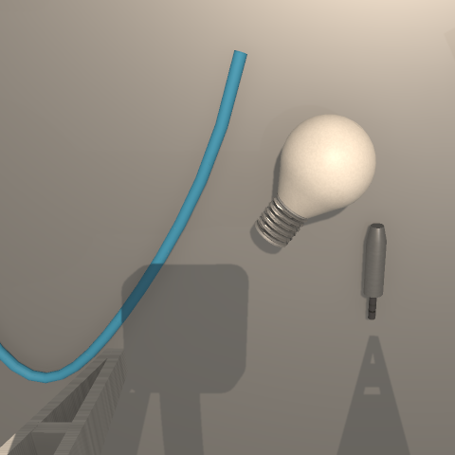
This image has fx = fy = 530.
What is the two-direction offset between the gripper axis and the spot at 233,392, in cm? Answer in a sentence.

Relative to where the gripper currently aims, the spot at 233,392 lies 3.7 cm left and 12.8 cm down.

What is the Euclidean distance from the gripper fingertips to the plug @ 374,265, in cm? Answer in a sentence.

Distance from the claw tips to the plug @ 374,265 is estimated at 13.1 cm.

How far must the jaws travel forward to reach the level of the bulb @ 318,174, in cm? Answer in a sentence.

The approach depth from the fingertips to the bulb @ 318,174 is about 9.5 cm.

